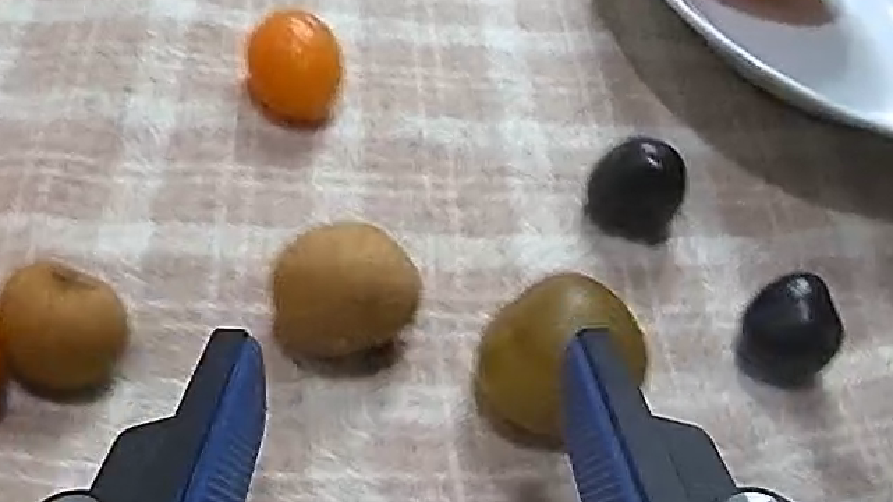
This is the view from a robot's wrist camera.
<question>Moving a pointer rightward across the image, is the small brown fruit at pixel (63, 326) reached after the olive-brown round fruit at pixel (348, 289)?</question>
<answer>No.</answer>
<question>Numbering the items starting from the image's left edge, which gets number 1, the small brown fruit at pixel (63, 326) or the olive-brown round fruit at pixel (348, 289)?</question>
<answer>The small brown fruit.</answer>
